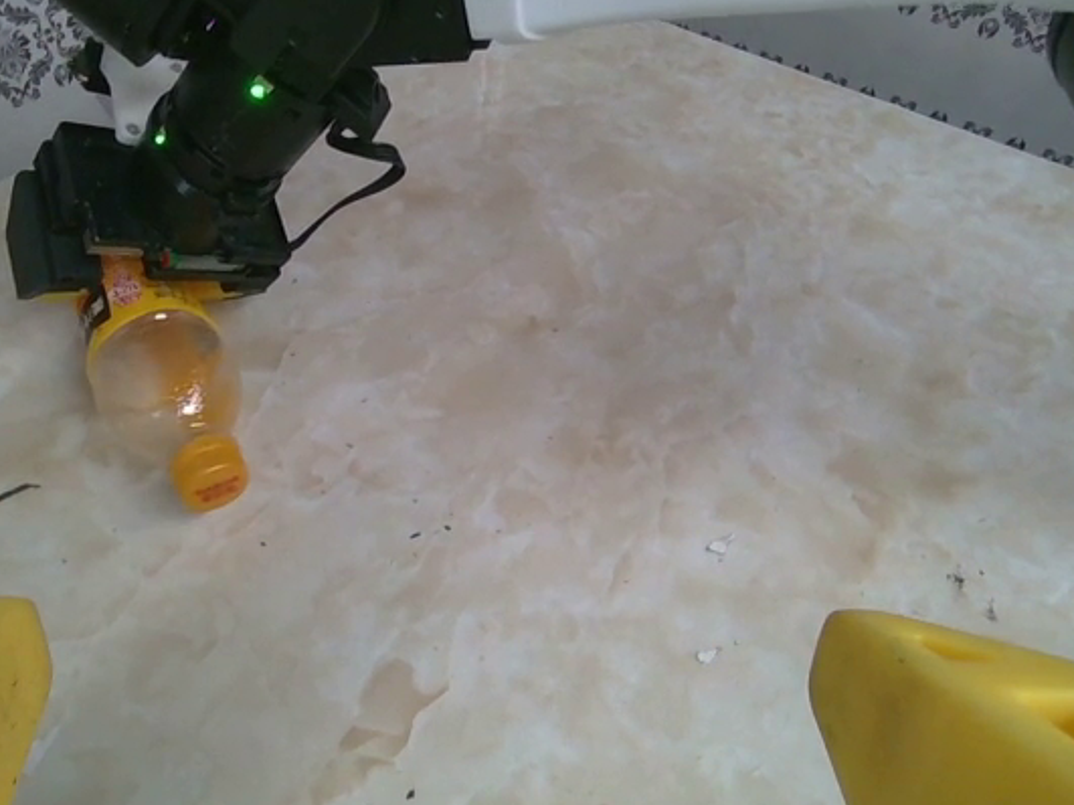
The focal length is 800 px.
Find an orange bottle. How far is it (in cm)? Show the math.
Position in the image: (164, 379)
Edge pixels: (93, 391), (238, 376)
Apparent size = √((238 − 93)² + (391 − 376)²) = 146 px
Physical size ≈ 6.4 cm
Distance from the camera = focal length × physical size ÷ apparent size = 800 × 6.4 ÷ 146 = 35.1 cm
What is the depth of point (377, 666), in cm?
31.3
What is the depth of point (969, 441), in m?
0.390
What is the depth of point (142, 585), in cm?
33.5
